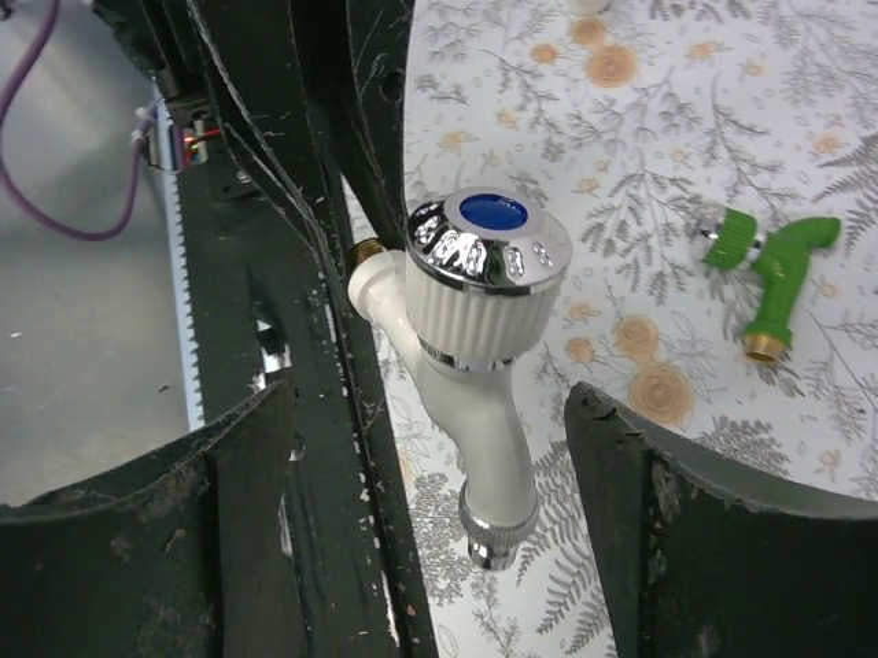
1. Horizontally in the frame, is the ribbed knob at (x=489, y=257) to the right or left of the hand?
right
2. how far and which way, in camera directions (left/right, up/down, forward/back), is the faucet at (x=461, y=302) from the ribbed knob at (x=489, y=257)?
0.2 inches to the left, then 0.4 inches down, then 0.1 inches forward
